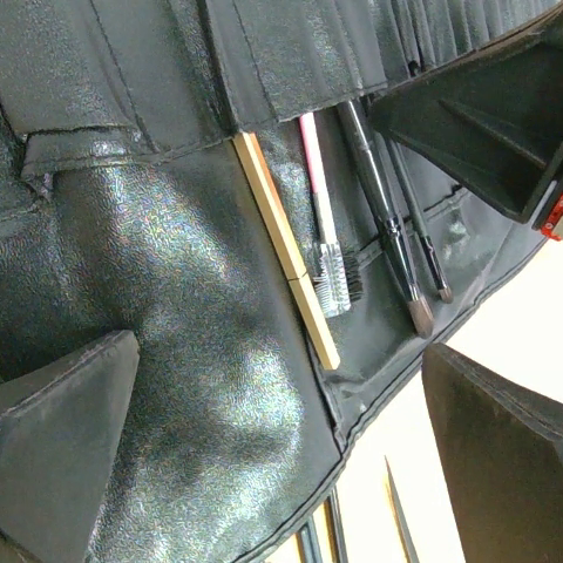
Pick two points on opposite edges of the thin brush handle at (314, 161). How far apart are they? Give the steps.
Physical size ≈ 5.1 cm
Edges: (305, 113), (329, 242)
Apparent size = √((329 − 305)² + (242 − 113)²) = 131 px
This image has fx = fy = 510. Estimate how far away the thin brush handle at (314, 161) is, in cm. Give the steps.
Depth = focal length × physical size ÷ apparent size = 510 × 5.1 ÷ 131 = 19.9 cm
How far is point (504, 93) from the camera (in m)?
0.179
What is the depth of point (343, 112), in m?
0.213
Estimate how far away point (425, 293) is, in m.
0.250
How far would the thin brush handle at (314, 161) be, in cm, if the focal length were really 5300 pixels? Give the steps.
Depth = focal length × physical size ÷ apparent size = 5300 × 5.1 ÷ 131 = 206.3 cm
